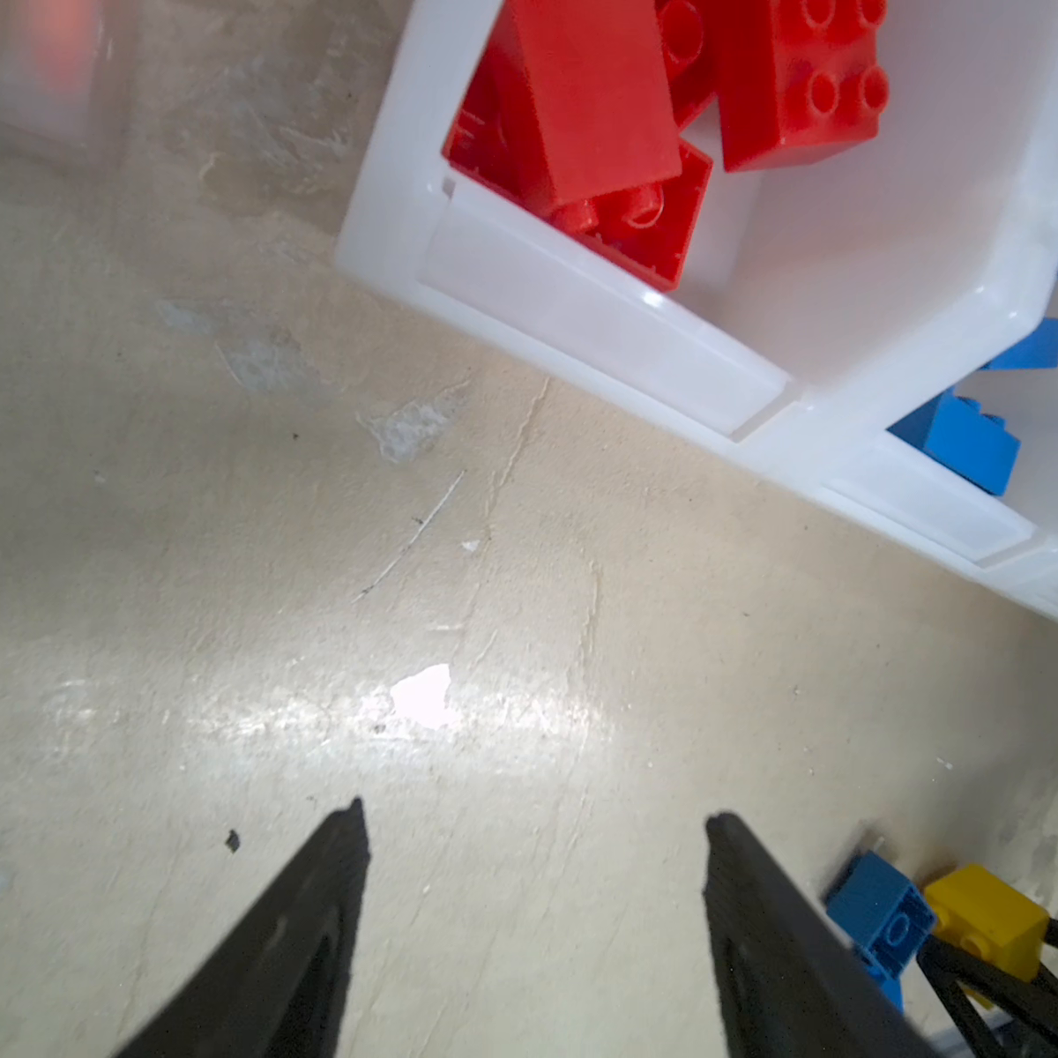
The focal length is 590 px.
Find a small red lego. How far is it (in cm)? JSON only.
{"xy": [799, 78], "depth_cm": 13.1}
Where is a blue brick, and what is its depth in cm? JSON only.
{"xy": [946, 428], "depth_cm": 18.6}
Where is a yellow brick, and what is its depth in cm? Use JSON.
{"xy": [993, 923], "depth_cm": 25.8}
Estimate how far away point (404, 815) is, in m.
0.172
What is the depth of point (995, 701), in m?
0.284
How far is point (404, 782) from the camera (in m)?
0.170
